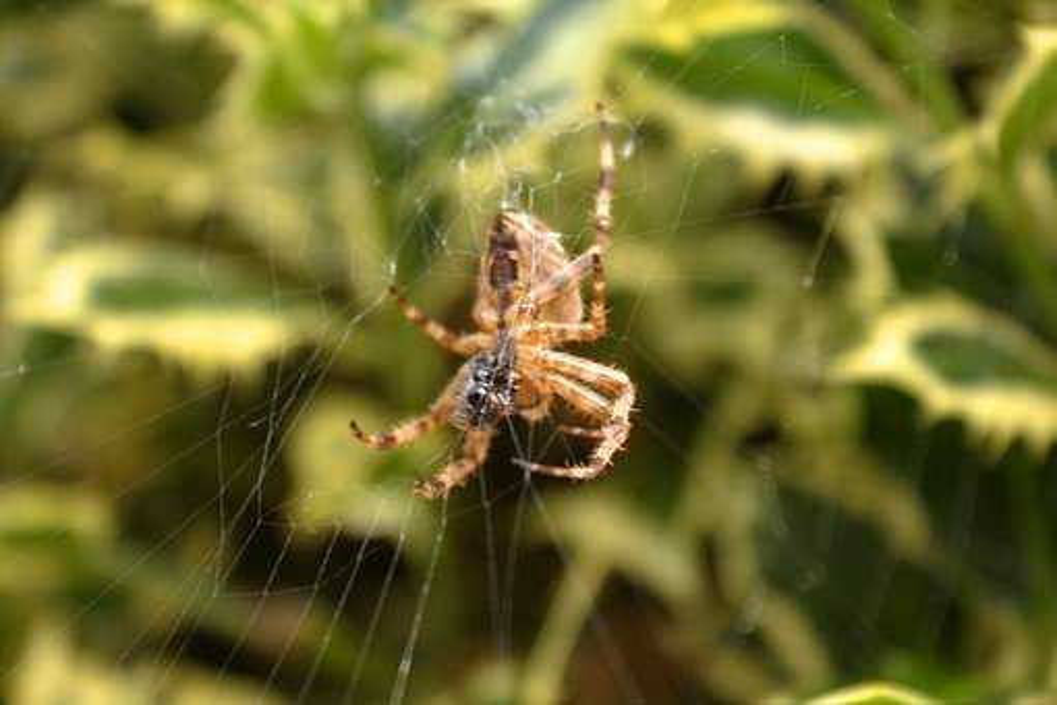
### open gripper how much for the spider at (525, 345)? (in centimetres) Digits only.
1.9

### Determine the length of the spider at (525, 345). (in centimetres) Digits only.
3.1

